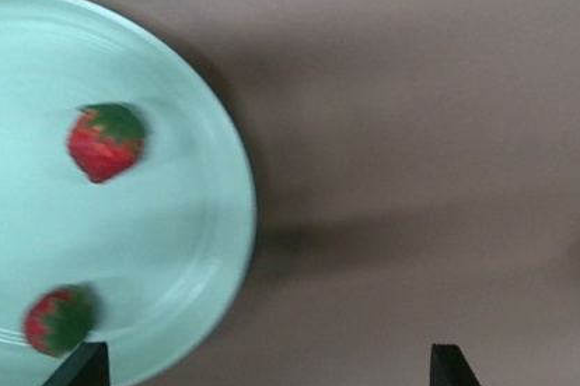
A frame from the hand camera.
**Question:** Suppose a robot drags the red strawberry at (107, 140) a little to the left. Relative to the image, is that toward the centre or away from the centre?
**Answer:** Away from the centre.

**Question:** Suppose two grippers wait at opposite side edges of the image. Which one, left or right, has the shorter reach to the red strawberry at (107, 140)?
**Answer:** Left.

